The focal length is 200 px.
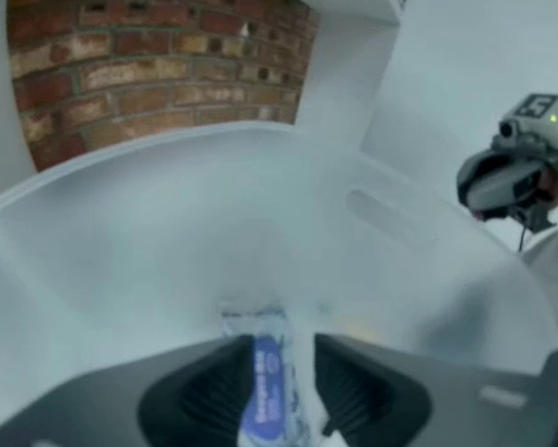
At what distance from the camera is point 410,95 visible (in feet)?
2.018

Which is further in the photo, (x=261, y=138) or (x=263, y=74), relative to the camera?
(x=263, y=74)

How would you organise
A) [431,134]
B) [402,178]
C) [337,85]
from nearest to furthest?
[402,178]
[337,85]
[431,134]

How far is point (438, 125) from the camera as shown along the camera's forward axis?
593mm

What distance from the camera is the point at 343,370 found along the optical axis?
7.1cm

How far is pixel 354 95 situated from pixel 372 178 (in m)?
0.505

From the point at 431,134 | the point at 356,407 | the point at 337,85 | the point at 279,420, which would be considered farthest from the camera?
the point at 431,134

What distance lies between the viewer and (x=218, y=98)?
47.0 centimetres

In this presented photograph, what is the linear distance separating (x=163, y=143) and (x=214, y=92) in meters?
0.462

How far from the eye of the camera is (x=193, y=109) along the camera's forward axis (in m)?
0.437

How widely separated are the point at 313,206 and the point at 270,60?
0.573 meters

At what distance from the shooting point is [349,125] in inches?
21.65

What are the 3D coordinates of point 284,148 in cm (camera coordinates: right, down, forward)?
(0.5, -6.7, 17.1)

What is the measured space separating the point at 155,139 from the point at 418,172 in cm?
90.8

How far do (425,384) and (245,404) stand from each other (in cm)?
10.5

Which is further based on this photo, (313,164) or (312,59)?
(312,59)

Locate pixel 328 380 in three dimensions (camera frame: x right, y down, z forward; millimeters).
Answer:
(26, 82, 83)

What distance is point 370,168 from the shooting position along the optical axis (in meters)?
0.146

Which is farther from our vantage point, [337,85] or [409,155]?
[409,155]

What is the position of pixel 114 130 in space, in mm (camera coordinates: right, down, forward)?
(-337, -199, 324)

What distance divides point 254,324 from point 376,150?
2.843 feet

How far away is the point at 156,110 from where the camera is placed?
372 mm

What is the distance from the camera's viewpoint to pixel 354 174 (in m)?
0.156
